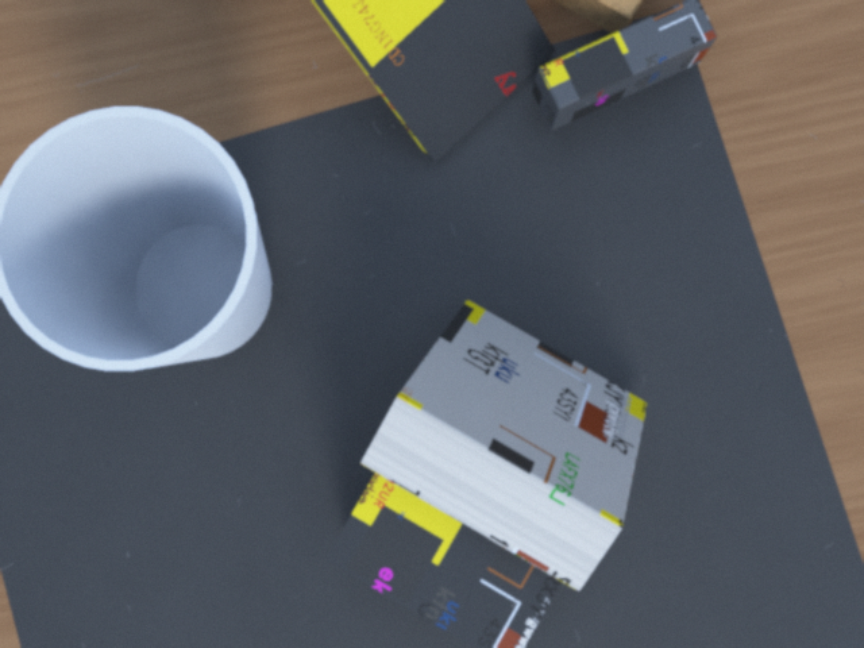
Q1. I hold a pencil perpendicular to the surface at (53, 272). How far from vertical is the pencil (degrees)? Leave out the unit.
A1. 84

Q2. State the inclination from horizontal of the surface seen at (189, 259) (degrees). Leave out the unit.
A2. 0

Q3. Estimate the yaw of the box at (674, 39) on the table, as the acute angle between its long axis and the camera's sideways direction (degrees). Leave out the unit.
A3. 25

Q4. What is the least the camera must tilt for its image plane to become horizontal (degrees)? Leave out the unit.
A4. 6

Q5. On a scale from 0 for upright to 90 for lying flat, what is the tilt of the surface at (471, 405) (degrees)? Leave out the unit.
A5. 28

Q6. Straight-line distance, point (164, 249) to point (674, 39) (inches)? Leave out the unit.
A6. 8.2

